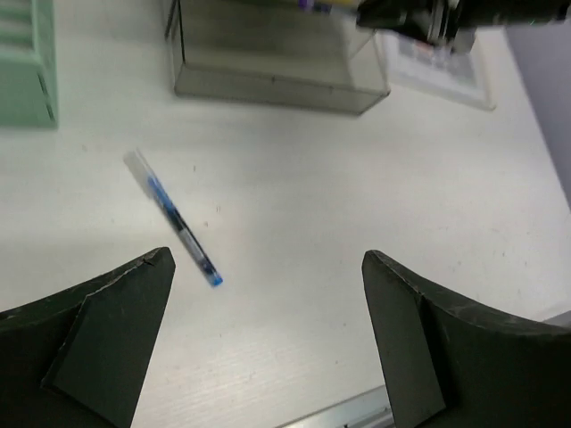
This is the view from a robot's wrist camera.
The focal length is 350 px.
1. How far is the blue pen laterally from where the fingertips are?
left 8.3 cm
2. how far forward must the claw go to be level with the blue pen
10.4 cm
